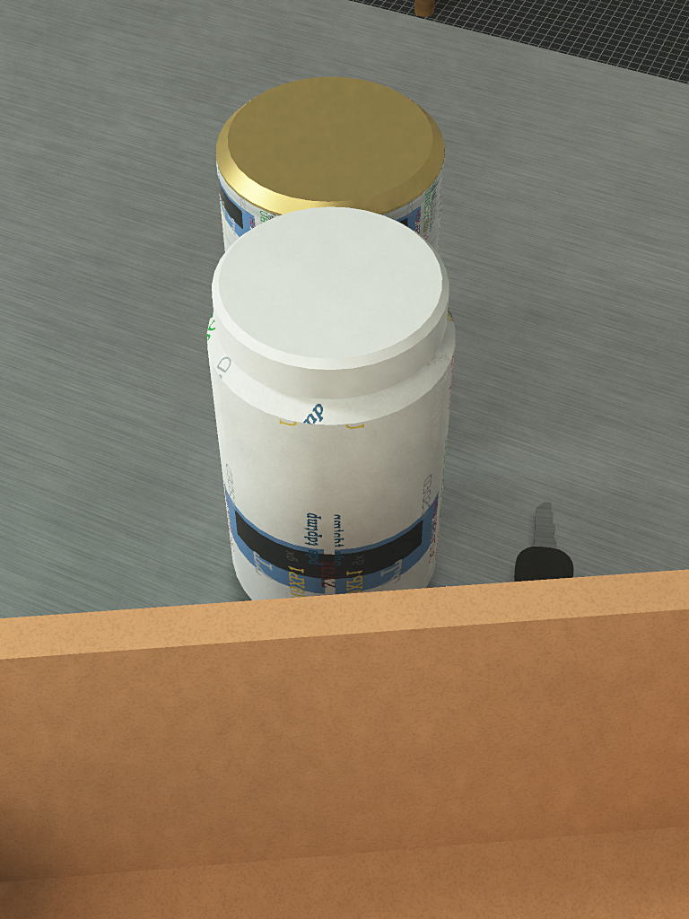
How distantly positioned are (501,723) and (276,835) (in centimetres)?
7.9

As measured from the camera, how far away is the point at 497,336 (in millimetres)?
519

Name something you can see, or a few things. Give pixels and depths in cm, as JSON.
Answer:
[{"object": "jar", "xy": [332, 402], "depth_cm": 34.5}]

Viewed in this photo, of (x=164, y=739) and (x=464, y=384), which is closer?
(x=164, y=739)

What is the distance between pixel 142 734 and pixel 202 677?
0.096 feet

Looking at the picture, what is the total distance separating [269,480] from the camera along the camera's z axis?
0.371m

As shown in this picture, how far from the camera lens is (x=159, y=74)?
0.635m

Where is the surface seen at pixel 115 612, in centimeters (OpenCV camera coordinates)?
(-5.1, 3.4, 29.3)

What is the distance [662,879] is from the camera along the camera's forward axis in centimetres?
37.3

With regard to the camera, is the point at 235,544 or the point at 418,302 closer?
the point at 418,302

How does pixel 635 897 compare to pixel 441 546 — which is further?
pixel 441 546

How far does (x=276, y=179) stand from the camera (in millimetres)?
408

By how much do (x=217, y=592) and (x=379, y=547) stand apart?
7.4cm

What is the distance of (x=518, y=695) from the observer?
317mm

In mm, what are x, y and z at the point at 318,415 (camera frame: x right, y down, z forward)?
(-7, -12, 346)

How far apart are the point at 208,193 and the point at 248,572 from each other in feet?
0.723

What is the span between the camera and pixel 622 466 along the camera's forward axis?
47.6 cm

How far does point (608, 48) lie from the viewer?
1.799 m
